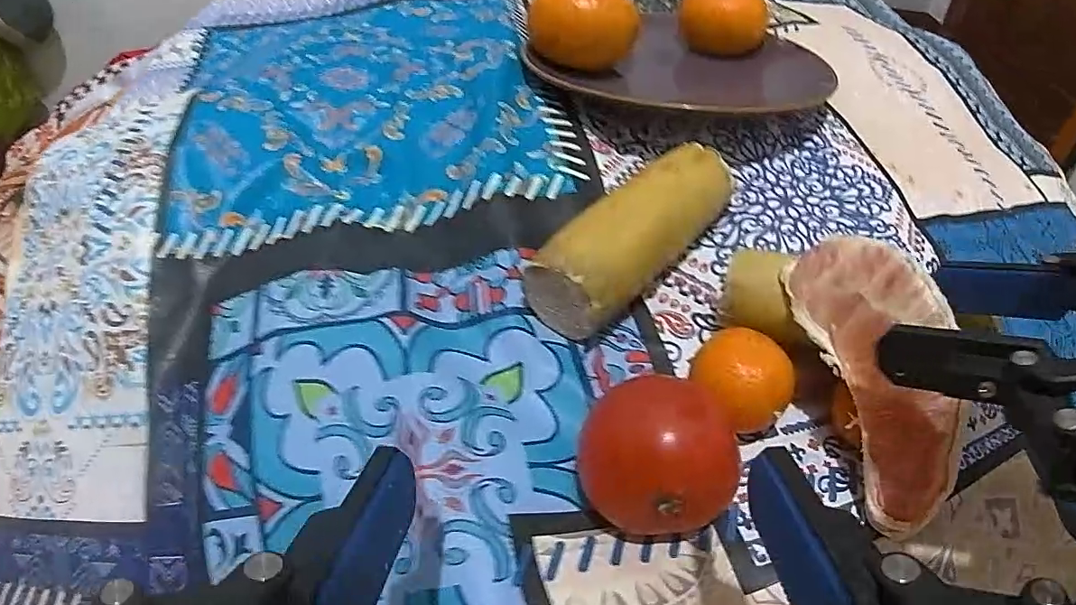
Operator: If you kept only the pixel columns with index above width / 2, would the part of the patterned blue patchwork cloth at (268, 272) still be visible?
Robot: No.
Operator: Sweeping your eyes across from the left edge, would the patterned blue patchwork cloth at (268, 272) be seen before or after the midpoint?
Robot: Before.
